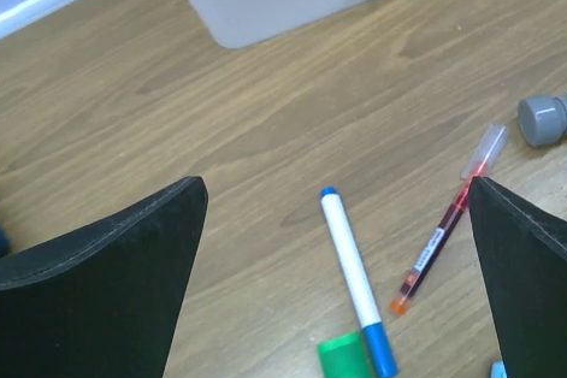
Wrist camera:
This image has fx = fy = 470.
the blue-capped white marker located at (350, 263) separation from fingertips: 0.16 m
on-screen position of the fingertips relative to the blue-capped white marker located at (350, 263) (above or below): above
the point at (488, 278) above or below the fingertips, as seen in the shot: below
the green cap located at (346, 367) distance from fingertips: 0.17 m
